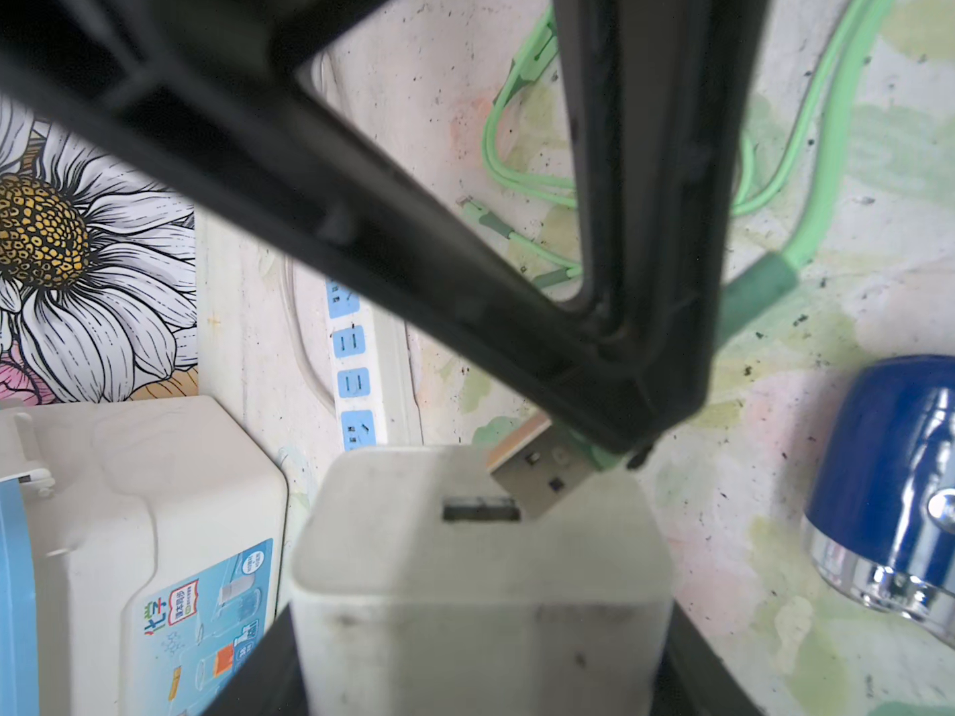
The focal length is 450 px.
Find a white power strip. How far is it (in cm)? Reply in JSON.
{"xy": [379, 417], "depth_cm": 27.0}
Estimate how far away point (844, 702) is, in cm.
15.5
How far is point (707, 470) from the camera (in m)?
0.179
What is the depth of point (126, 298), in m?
0.513
